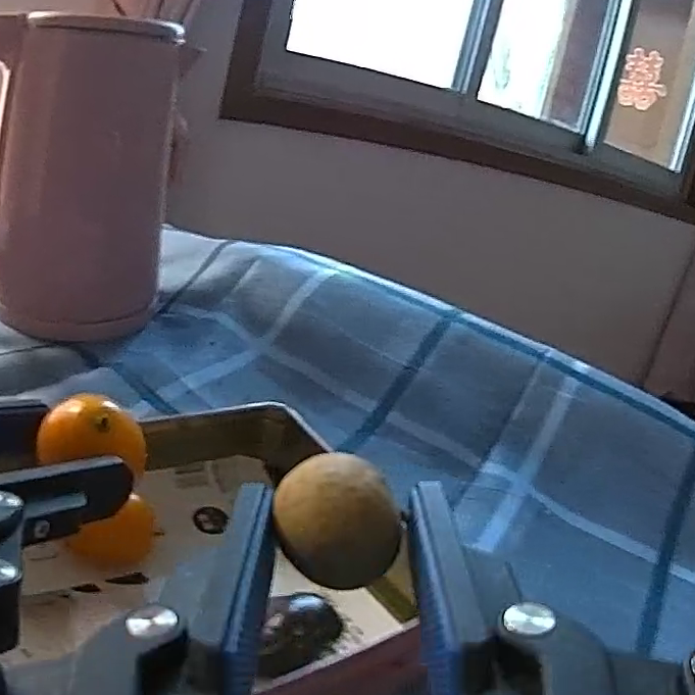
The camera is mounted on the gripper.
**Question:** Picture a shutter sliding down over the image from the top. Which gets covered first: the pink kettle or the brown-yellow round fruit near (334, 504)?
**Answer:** the pink kettle

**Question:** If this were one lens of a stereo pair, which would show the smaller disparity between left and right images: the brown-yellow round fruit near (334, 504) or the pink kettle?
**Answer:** the pink kettle

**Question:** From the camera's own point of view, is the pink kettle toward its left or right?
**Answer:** left

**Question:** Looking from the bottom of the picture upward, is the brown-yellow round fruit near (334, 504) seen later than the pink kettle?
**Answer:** no

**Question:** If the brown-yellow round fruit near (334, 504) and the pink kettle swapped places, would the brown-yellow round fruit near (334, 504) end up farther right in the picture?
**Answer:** no

